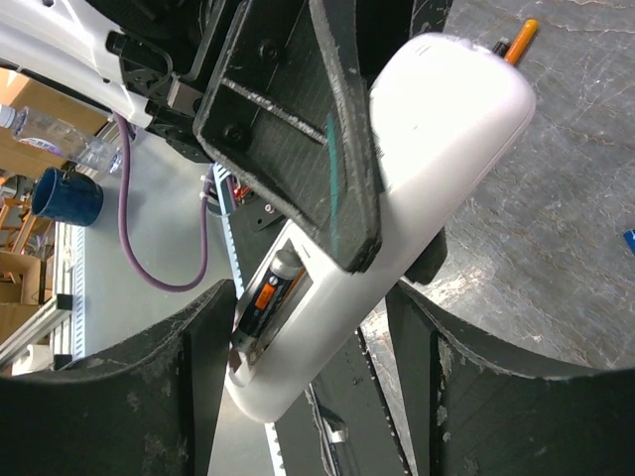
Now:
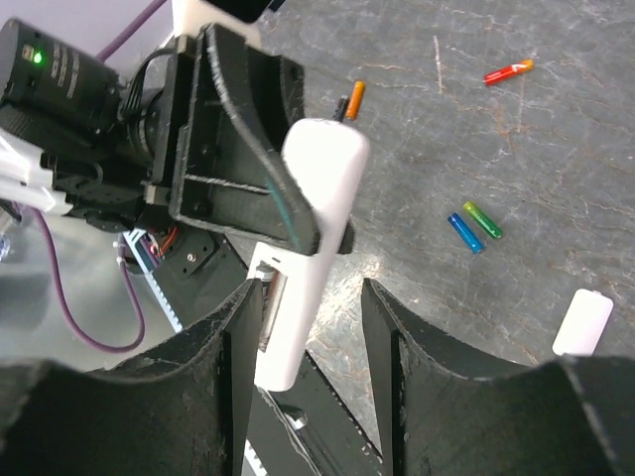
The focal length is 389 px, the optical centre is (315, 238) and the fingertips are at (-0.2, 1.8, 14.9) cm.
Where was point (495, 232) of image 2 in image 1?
out of view
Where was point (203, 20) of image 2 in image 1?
out of view
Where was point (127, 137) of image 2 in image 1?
[198, 18]
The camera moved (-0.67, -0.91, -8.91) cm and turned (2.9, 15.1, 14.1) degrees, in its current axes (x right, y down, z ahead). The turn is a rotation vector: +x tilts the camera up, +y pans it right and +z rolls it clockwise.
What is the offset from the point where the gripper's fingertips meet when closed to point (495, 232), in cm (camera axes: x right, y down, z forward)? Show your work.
Match in image 1: out of view, so can't triangulate
Depth ≈ 35.3 cm
Right of the camera = (x − centre x) × depth / focal length = (495 − 315) × 35.3 / 389 = 16.3 cm
Down from the camera = (y − centre y) × depth / focal length = (232 − 238) × 35.3 / 389 = -0.5 cm
Offset = (right, down, depth) − fingertips = (16.3, -0.5, 35.3) − (-0.2, 1.8, 14.9) = (16.5, -2.3, 20.4) cm
Would closing now pinch that exact spot? no
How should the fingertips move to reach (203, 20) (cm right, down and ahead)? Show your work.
Match in image 1: out of view, so can't triangulate
Depth ≈ 20.4 cm
Right of the camera ≈ -5.9 cm
Down from the camera ≈ -11.6 cm
Offset = (right, down, depth) − fingertips = (-5.9, -11.6, 20.4) − (-0.2, 1.8, 14.9) = (-5.7, -13.4, 5.5) cm
Would closing now pinch that exact spot? no
